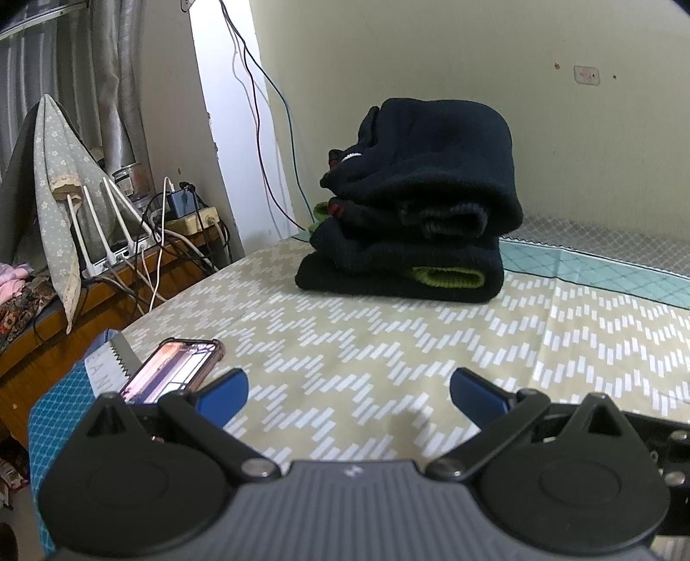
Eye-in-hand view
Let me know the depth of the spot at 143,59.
20.2 inches
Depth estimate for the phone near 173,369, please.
8.5 inches
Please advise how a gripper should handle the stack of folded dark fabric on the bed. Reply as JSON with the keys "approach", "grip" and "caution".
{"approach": "Slide one finger beneath the bottom layer from the front edge, or lift one layer at a time from the top", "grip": "Close firmly on the folded edge, as the fabric is soft and will compress", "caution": "Keep the stack level while moving it, since the layers are loose and may slide or unfold"}
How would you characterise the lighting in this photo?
Fairly even, moderately bright indoor lighting.
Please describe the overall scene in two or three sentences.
The photo shows a room in which a pile of folded dark fabric rests on a broad surface covered with a beige and white patterned sheet, next to a pale wall. On the left are a phone near the edge of the surface, a wooden piece of furniture with tangled cables and a white rack, and hanging cloth and curtains. A black gripper with blue-tipped fingers occupies the foreground.
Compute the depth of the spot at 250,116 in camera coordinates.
20.5 inches
